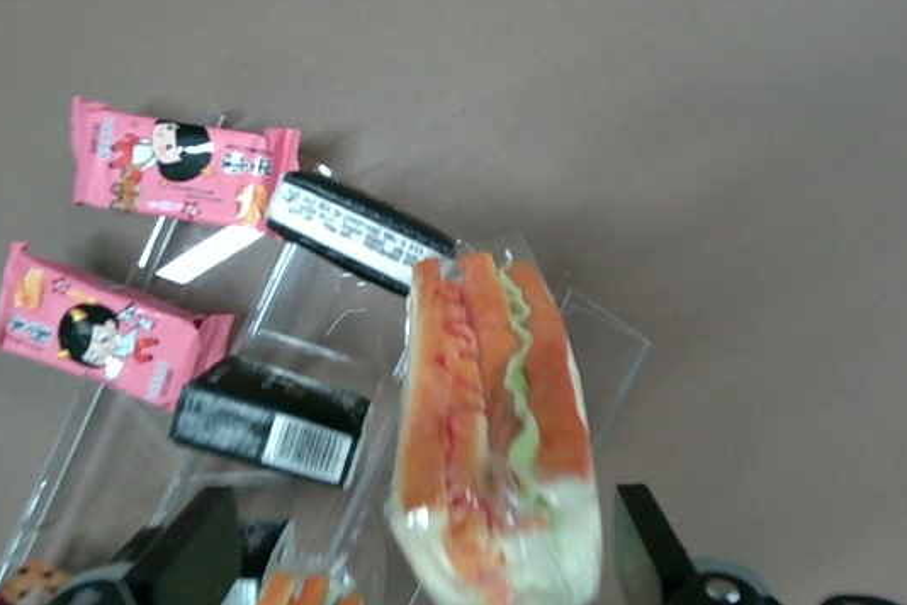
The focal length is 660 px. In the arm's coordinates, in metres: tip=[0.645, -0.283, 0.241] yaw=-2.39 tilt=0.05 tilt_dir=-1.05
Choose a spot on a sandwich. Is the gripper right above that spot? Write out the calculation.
Sandwich: at (490, 439)
Where the gripper would land: (431, 491)
Error right in the image ≈ 0.015 m
Error up in the image ≈ 0.008 m
Image right, in the arm's axes = (cos(yaw), sin(yaw)) = (cos(-2.39), sin(-2.39)) = (-0.731, -0.683)
Image up, in the arm's axes = (-sin(yaw), cos(yaw)) = (0.683, -0.731)
Move = error right * image right + error up * image up = 0.015 * (-0.731, -0.683) + 0.008 * (0.683, -0.731) = (-0.006, -0.016) m
Target = tip + move = (0.645, -0.283) + (-0.006, -0.016) = (0.639, -0.299) m
Distance to move = sqrt((-0.006)^2 + (-0.016)^2) = 0.017 m
Lined up (within 0.02 m)? 0.017 < 0.02, so yes
